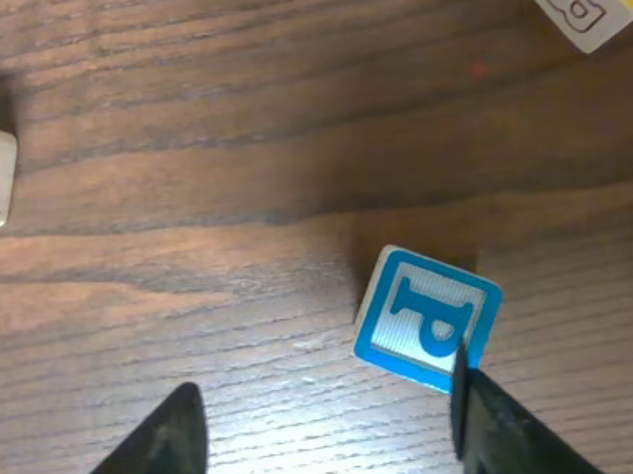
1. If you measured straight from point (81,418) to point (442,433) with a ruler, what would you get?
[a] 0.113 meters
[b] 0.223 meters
[a] 0.113 meters
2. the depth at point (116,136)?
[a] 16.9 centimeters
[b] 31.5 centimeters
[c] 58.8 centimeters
[a] 16.9 centimeters
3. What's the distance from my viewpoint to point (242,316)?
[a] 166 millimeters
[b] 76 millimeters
[a] 166 millimeters
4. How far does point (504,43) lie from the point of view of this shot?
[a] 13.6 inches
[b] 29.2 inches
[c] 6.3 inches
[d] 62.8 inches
[c] 6.3 inches
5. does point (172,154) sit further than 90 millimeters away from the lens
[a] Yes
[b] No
[a] Yes
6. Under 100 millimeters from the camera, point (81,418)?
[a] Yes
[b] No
[b] No
